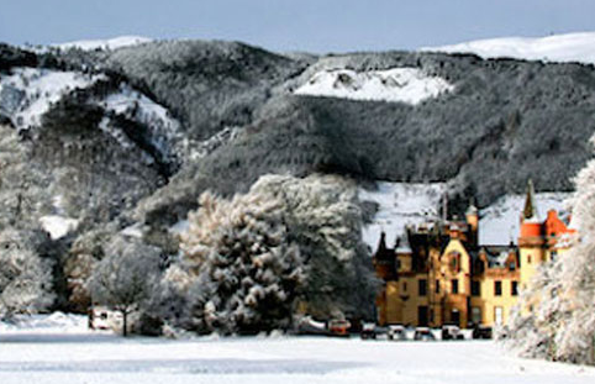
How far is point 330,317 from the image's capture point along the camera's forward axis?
231ft

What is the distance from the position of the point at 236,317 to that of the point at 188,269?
15.1 feet

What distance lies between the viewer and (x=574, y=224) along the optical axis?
139ft

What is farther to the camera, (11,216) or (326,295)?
(326,295)

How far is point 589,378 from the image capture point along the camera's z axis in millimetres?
33468

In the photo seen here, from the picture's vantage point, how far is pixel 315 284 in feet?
219

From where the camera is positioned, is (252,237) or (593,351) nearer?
(593,351)

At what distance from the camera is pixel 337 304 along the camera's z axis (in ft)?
224

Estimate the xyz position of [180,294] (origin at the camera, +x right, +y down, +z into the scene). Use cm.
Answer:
(-634, 553, 5996)

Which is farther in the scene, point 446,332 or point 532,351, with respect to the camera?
point 446,332

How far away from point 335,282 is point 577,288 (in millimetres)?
28357

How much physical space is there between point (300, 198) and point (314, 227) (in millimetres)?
2063

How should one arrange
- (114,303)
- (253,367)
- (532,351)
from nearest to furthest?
(253,367)
(532,351)
(114,303)

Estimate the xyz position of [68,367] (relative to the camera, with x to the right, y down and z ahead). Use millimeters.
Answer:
(-7222, 5513, 34803)

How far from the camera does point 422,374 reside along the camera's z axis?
3422 cm

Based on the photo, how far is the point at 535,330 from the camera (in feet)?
148

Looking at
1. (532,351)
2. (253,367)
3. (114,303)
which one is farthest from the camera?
(114,303)

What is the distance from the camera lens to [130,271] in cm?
5980

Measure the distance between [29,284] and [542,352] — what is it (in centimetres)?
2282

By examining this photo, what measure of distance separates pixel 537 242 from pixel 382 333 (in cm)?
1127

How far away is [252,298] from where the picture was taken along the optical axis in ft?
199

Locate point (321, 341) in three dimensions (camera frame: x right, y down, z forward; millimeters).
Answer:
(1175, 7509, 56494)

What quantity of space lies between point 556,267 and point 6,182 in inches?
1008
